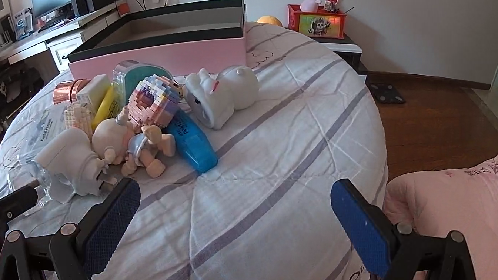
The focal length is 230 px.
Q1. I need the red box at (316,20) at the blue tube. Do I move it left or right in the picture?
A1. left

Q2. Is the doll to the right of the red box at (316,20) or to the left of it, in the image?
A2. left

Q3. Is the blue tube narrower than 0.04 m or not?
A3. yes

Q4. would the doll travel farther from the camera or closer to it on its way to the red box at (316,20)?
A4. farther

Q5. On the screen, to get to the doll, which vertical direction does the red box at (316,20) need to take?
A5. down

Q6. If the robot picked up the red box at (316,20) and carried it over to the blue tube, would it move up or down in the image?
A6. down

